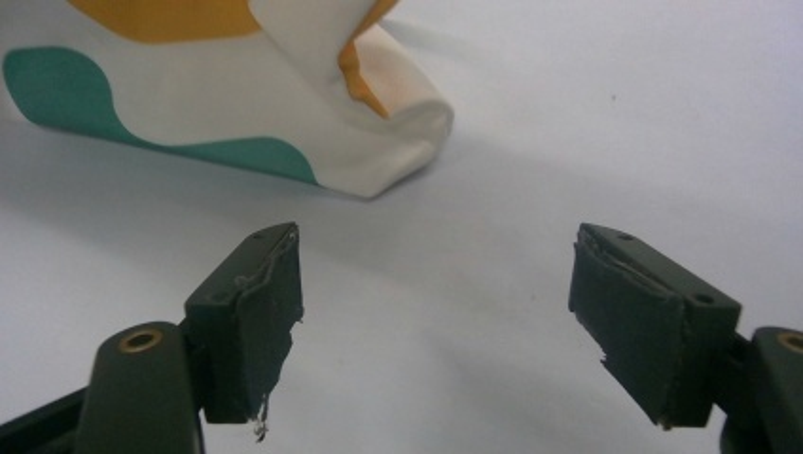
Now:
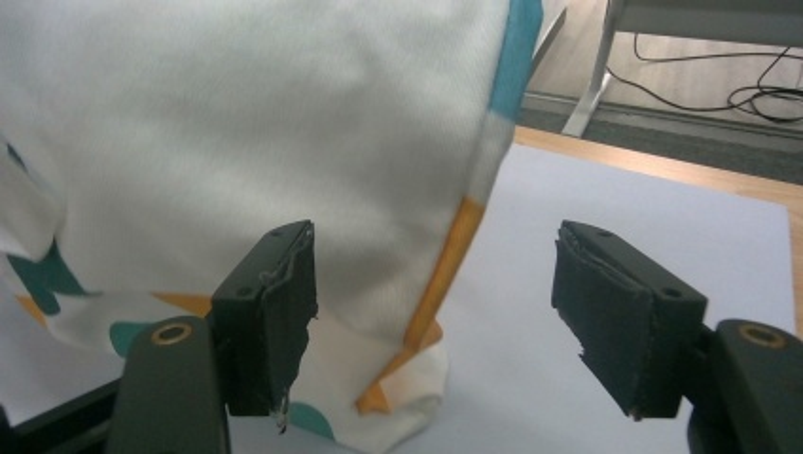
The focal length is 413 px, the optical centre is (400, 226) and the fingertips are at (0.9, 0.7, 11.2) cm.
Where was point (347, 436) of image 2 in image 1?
[333, 173]
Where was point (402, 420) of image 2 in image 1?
[402, 148]
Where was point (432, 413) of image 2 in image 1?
[438, 148]
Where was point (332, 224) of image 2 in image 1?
out of view
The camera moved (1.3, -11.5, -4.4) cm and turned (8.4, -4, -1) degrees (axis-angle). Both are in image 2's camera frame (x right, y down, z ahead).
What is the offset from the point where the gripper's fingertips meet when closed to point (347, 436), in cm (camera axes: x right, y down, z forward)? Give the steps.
In image 1: (333, 173)
Lens distortion: small
With the camera's turn undone = (333, 173) rotated by (-8.4, 4, 1) degrees = (363, 233)
Shift in y = 233 − 436 = -203 px
Pixels from centre = 233 − 226 = 7 px
Depth = (focal length × move down − pixels from centre × move ahead) ÷ shift = (413 × (-11.5) − 7 × (-4.4)) ÷ (-203) = (-4749.5 − (-30.8)) ÷ (-203) = -4718.7 ÷ (-203) = 23.2 cm
Right of the camera = (x − centre x) × depth ÷ focal length = (347 − 400) × 23.2 ÷ 413 = -3.0 cm
Down from the camera = (y − centre y) × depth ÷ focal length = (436 − 226) × 23.2 ÷ 413 = 11.8 cm
Offset = (right, down, depth) − fingertips = (-3.0, 11.8, 23.2) − (0.9, 0.7, 11.2) = (-3.9, 11.1, 12.0) cm
Between the fingers? no
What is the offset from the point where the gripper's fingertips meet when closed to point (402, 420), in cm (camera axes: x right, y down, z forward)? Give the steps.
In image 1: (402, 148)
Lens distortion: small
With the camera's turn undone = (402, 148) rotated by (-8.4, 4, 1) degrees = (431, 210)
Shift in y = 210 − 420 = -210 px
Pixels from centre = 210 − 226 = -16 px
Depth = (focal length × move down − pixels from centre × move ahead) ÷ shift = (413 × (-11.5) − (-16) × (-4.4)) ÷ (-210) = (-4749.5 − 70.4) ÷ (-210) = -4819.9 ÷ (-210) = 23.0 cm
Right of the camera = (x − centre x) × depth ÷ focal length = (402 − 400) × 23.0 ÷ 413 = 0.1 cm
Down from the camera = (y − centre y) × depth ÷ focal length = (420 − 226) × 23.0 ÷ 413 = 10.8 cm
Offset = (right, down, depth) − fingertips = (0.1, 10.8, 23.0) − (0.9, 0.7, 11.2) = (-0.8, 10.1, 11.8) cm
Between the fingers? no
